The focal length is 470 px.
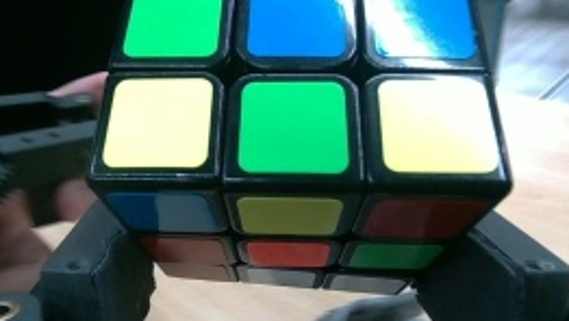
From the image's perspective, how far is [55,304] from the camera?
6.5 cm

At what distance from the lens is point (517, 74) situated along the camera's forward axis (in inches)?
91.19

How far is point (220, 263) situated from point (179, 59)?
0.041 metres

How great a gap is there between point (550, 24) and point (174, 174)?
3.387 m

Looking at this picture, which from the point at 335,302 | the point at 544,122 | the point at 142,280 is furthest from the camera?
the point at 544,122

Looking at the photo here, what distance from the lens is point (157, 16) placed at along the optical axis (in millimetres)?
70

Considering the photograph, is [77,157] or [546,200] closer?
[77,157]

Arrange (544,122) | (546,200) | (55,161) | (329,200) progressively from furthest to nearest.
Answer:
(544,122), (546,200), (55,161), (329,200)

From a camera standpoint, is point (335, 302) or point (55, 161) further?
point (335, 302)

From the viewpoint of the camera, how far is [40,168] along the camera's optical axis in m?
0.171

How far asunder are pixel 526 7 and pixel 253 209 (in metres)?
3.775

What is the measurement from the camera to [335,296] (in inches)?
11.67

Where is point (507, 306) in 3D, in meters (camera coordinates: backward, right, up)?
(-0.072, 0.033, -0.022)

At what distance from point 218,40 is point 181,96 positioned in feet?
0.034

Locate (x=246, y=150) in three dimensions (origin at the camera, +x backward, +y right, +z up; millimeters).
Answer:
(-62, -5, 1)

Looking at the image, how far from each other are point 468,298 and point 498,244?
1.2 centimetres

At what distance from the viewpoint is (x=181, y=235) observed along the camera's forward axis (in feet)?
0.250

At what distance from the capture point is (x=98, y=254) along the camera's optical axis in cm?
6.8

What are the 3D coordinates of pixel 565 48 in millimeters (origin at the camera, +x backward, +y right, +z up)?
(-2555, 1418, 563)

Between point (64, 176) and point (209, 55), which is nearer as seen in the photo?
point (209, 55)

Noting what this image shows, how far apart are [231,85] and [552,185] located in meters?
0.385

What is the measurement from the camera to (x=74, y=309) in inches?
2.56

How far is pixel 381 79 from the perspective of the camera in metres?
0.067
